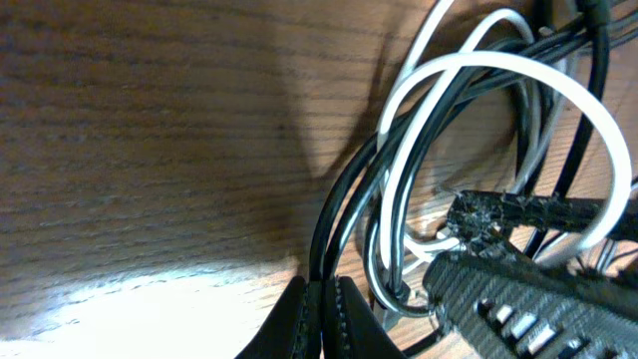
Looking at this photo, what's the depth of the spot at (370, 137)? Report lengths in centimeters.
Somewhere near 9.3 cm.
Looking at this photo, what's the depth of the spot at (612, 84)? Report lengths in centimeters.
Somewhere near 18.3 cm.
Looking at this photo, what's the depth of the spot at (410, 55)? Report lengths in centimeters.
Somewhere near 9.1 cm.
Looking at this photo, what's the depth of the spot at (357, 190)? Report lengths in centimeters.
Somewhere near 9.4 cm.
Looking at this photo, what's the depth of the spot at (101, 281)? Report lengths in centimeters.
Somewhere near 7.3 cm.
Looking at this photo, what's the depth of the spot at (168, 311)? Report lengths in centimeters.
Somewhere near 8.7 cm.
